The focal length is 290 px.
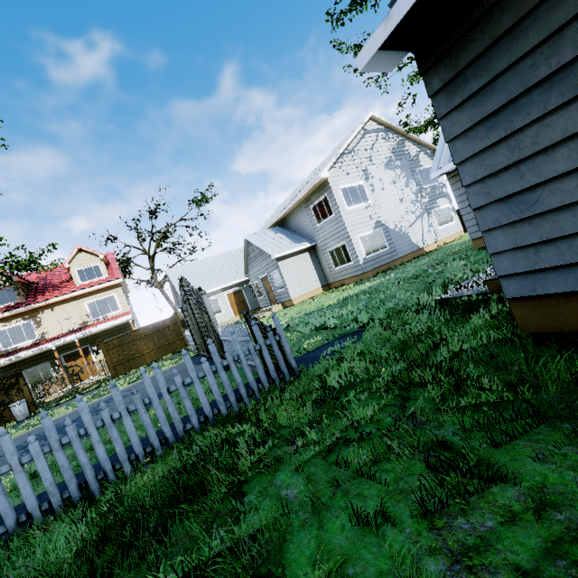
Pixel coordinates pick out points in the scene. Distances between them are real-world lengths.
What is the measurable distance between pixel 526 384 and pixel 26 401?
21209 mm

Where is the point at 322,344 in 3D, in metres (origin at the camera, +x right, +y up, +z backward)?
(0.80, -1.31, -6.81)

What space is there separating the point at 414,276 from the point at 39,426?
628 inches

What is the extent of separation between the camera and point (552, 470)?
1544 millimetres

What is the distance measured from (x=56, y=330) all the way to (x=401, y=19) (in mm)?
24336

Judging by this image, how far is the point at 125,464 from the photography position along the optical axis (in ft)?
12.0

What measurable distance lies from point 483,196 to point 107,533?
4.65 m

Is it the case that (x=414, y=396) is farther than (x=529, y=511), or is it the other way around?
(x=414, y=396)

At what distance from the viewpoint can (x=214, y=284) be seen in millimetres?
24531

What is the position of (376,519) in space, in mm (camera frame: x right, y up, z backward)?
(474, -1256, -1573)

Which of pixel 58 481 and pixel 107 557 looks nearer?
pixel 107 557

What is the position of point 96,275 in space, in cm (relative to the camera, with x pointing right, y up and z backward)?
(-1397, 95, -2094)

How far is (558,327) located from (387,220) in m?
16.2

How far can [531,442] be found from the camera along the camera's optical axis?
1.77m

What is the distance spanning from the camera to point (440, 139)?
1167 cm

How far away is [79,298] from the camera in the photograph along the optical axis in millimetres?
20297

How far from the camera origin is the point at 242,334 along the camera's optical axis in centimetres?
636

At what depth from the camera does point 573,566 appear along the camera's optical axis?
1130 mm

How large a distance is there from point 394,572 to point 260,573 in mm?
751

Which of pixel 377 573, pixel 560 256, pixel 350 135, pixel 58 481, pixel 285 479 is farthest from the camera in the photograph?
pixel 350 135

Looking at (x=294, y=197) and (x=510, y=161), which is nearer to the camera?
(x=510, y=161)

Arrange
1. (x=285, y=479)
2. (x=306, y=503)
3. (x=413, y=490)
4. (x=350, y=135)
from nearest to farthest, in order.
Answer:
(x=413, y=490) < (x=306, y=503) < (x=285, y=479) < (x=350, y=135)

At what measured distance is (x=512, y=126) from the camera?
252 centimetres
